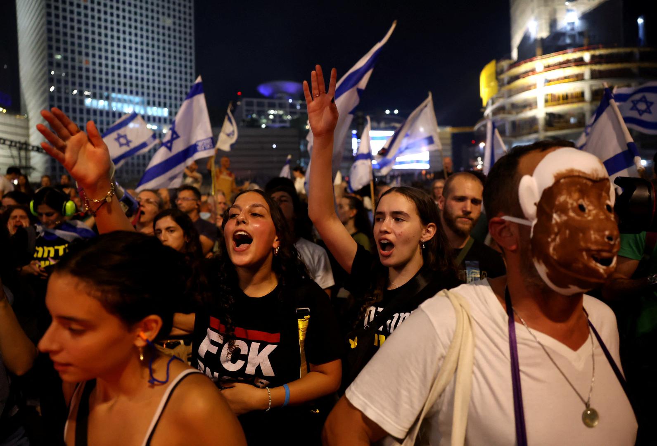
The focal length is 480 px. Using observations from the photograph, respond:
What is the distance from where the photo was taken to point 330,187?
3170mm

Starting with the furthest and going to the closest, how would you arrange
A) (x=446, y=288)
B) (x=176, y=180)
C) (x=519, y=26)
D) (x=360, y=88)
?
1. (x=519, y=26)
2. (x=176, y=180)
3. (x=360, y=88)
4. (x=446, y=288)

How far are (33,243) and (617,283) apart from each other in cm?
536

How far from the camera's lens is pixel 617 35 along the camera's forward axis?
62.0 m

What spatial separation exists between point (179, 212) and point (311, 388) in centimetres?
280

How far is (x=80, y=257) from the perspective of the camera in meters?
1.69

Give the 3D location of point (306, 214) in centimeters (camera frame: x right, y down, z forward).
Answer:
(-26, -10, 552)

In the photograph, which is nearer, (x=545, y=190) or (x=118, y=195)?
(x=545, y=190)

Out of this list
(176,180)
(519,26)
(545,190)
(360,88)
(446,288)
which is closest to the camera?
(545,190)

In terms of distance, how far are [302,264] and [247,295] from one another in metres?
0.44

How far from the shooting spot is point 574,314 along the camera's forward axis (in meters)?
1.62

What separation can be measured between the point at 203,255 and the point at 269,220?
7.55ft

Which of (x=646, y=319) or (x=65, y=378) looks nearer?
(x=65, y=378)

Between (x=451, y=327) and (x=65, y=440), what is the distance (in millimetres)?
1521

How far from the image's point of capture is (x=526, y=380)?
1517 millimetres

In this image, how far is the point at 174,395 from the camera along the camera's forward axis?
66.5 inches

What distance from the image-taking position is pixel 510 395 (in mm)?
1501

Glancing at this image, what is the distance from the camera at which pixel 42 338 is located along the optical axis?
1.61 metres

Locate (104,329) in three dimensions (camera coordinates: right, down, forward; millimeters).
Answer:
(-766, 365, 1637)

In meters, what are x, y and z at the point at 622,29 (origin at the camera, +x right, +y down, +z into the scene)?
(37.81, -24.91, 61.72)

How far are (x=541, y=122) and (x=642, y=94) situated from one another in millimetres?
61133

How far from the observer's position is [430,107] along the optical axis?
381 inches
